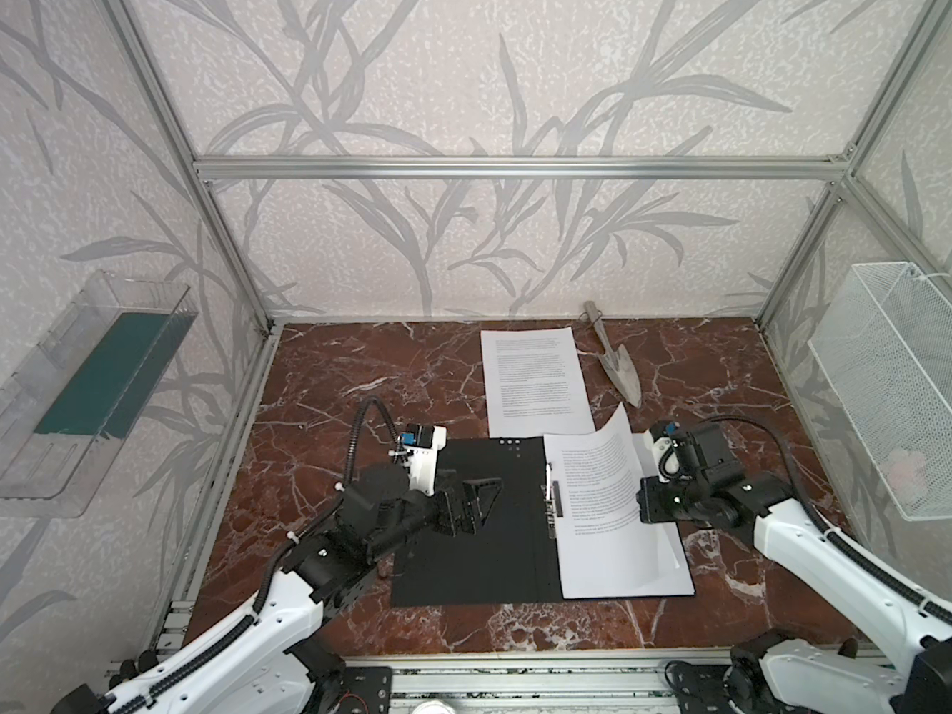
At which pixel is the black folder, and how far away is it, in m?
(512, 554), 0.883 m
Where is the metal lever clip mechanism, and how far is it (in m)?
(552, 506), 0.928 m
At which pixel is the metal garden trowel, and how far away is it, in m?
(614, 359), 1.161 m
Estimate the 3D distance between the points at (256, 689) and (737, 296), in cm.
118.5
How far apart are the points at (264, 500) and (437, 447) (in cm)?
44.2
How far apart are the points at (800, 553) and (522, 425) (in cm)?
57.8
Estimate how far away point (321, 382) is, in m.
1.13
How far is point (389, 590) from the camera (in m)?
0.85
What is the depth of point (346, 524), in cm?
59.8
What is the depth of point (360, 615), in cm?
83.1
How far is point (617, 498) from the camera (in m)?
0.93
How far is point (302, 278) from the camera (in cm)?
118.2
